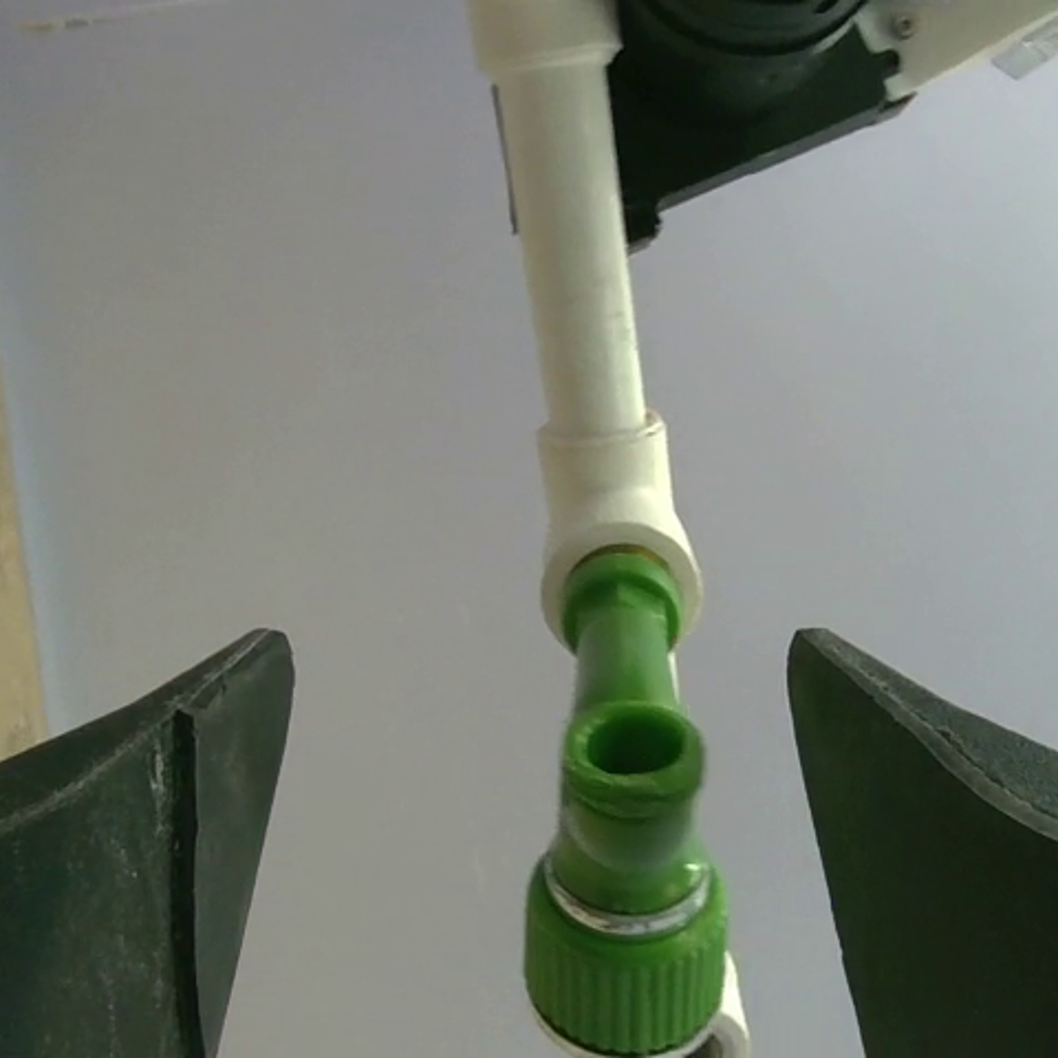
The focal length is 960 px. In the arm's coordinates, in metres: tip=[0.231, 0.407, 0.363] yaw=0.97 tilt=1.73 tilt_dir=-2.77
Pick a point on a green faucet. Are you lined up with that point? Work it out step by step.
Green faucet: at (629, 871)
Going straight down, the gripper lands: left of the image
Error right in the image ≈ 0.037 m
Error up in the image ≈ -0.001 m
Image right, in the arm's axes = (cos(yaw), sin(yaw)) = (cos(0.97), sin(0.97)) = (0.565, 0.825)
Image up, in the arm's axes = (-sin(yaw), cos(yaw)) = (-0.825, 0.565)
Move = error right × image right + error up × image up = 0.037 × (0.565, 0.825) + (-0.001) × (-0.825, 0.565) = (0.022, 0.030) m
Target = tip + move = (0.231, 0.407) + (0.022, 0.030) = (0.253, 0.437) m
Length of the move = √(0.022² + 0.030²) = 0.037 m
Lined up (within 0.02 m)? 0.037 ≥ 0.02, so no
